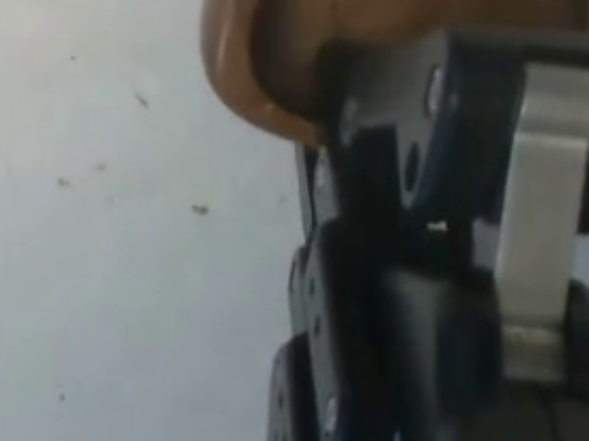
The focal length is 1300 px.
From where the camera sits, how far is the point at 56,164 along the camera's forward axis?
38.1cm

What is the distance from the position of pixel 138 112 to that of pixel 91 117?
0.050 feet

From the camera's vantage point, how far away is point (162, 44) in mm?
339

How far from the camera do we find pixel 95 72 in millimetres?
352

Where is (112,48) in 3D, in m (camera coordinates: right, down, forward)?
(-0.048, -0.045, 0.345)

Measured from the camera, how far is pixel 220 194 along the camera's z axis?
0.373 metres

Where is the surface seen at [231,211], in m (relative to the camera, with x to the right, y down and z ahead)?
(-0.018, -0.003, 0.376)

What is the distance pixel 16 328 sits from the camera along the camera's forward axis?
0.445m

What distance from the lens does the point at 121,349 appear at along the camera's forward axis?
43.8 centimetres

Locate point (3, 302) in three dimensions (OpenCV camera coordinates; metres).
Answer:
(-0.099, 0.028, 0.436)

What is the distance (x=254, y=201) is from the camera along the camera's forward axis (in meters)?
0.371

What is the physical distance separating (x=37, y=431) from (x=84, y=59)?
0.191m

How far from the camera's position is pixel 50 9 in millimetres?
341

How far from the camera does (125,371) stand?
0.447 m
